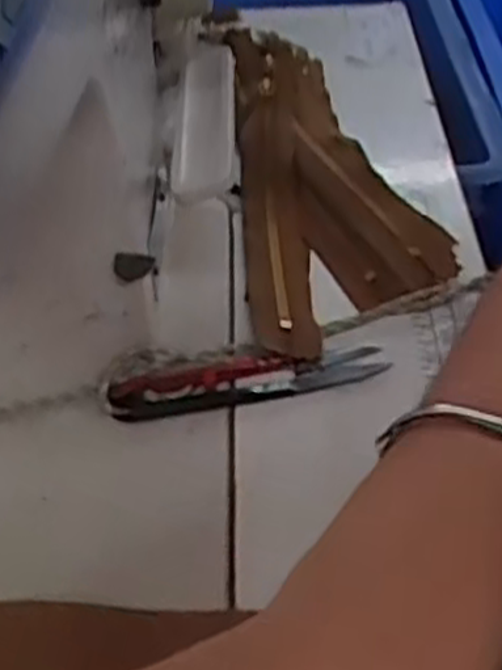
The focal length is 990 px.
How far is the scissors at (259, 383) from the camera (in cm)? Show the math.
Opposite edges: (100, 394), (380, 347)
Real size across the line of sight ≈ 10.9 cm
Size in the image = √((380 − 100)² + (394 − 347)²) = 284 px
Depth = focal length × real size / size in the image = 990 × 10.9 / 284 = 38.0 cm
